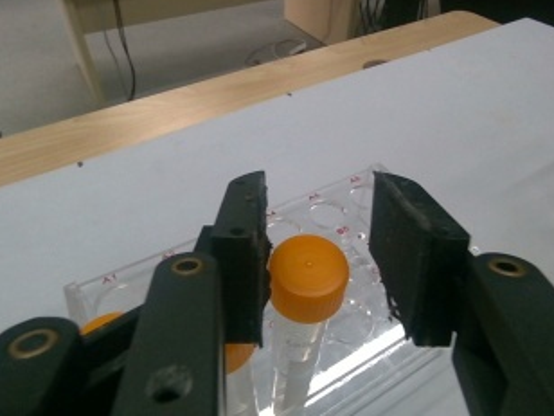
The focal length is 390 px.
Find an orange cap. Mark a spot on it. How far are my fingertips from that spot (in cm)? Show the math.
Where the fingertips would meet: at (315, 206), depth ~ 11.2 cm
Orange cap: at (308, 260), depth ~ 8.6 cm
Ahead = object depth - fingertip depth = 8.6 - 11.2 = -2.6 cm
Right of the fingertips ~ -0.4 cm
Down from the fingertips ~ 1.1 cm
Straight-line distance = sqrt(ahead**2 + right**2 + down**2) = sqrt((-2.6)**2 + (-0.4)**2 + 1.1**2) = 2.9 cm
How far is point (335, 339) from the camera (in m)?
0.142
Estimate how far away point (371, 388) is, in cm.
19.4
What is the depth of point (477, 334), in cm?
7.0
